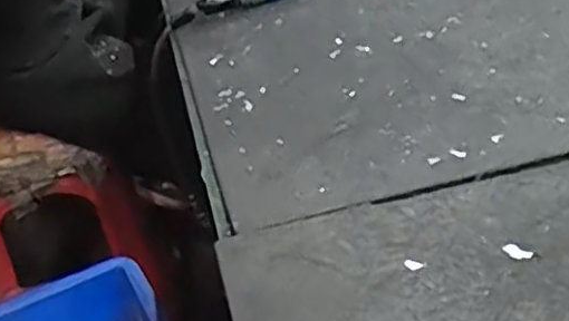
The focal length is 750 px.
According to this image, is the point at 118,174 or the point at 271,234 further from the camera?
the point at 118,174

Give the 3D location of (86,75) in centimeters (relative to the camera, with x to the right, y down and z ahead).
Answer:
(-31.4, -13.5, 117.6)

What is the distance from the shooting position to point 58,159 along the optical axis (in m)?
1.22

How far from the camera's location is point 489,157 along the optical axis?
681mm

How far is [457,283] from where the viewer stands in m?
0.56

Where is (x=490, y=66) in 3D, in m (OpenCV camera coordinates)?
(0.226, -0.104, 0.819)

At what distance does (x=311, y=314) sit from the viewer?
53.6cm

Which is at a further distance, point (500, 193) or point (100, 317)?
point (100, 317)

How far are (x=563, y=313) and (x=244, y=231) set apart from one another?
25.5cm

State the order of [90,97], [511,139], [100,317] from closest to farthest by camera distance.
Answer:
[511,139]
[100,317]
[90,97]

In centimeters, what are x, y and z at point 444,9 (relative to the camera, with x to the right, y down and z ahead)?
(20.8, -19.6, 96.6)

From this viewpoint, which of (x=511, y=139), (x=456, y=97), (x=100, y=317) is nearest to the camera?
(x=511, y=139)

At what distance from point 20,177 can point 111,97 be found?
0.20 meters

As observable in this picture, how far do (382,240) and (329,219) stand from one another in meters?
0.05

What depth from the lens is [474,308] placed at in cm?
53.6

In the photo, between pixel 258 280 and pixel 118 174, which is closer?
pixel 258 280

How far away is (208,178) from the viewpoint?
0.71 m

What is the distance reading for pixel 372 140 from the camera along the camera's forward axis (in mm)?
733

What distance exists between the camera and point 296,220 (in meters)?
0.64

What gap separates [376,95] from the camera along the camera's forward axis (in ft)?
2.64

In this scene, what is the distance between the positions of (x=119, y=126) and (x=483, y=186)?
73.9cm

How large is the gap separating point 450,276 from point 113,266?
41.9 cm

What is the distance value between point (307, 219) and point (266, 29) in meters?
0.41
